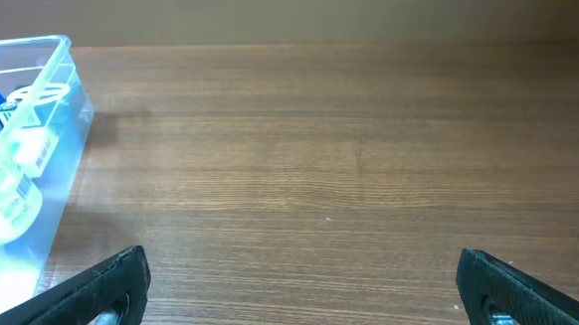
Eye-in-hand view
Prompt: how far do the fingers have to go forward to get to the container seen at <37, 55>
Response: Ignoring sideways offset, the container seen at <37, 55> is ahead of the fingertips along the tool axis by 0.299 meters.

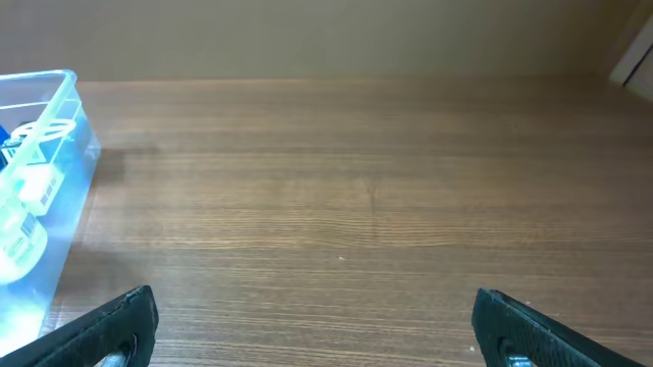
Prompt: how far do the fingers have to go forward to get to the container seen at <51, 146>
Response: Ignoring sideways offset, the container seen at <51, 146> is ahead of the fingertips along the tool axis by 0.246 meters.

